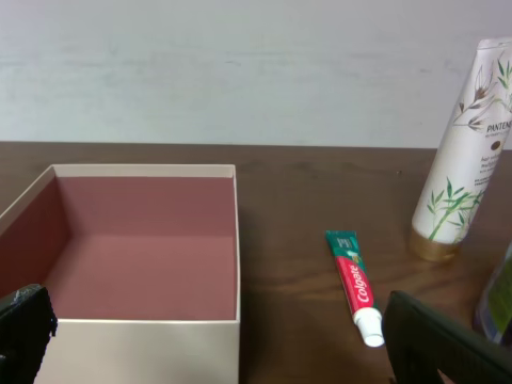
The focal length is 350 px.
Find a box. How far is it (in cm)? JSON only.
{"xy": [114, 233], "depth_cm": 39.6}
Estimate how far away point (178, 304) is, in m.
0.311
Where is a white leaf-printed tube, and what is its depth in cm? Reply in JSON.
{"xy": [489, 101], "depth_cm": 27.1}
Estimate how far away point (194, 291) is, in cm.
32.4
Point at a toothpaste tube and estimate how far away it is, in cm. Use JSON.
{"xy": [341, 239], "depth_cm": 37.1}
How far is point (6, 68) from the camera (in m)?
0.574
